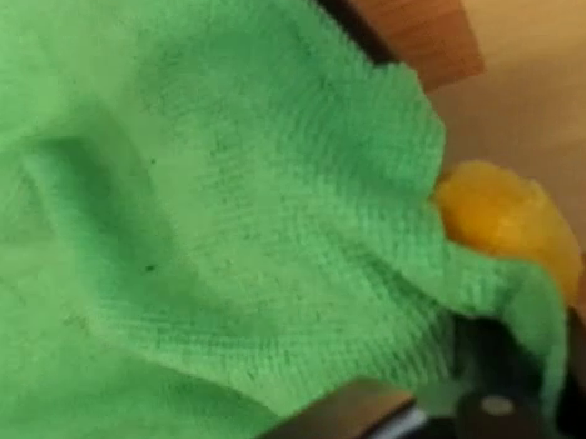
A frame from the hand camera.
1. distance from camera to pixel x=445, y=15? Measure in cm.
Pixel x=445, y=15 sits about 25.6 centimeters away.
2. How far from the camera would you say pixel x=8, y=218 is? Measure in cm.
Estimated at 25.4 centimeters.
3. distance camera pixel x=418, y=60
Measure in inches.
Estimated at 10.3 inches.
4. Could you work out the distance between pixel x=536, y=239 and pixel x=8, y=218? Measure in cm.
The distance is about 14.3 centimeters.
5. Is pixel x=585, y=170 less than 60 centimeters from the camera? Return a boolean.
true
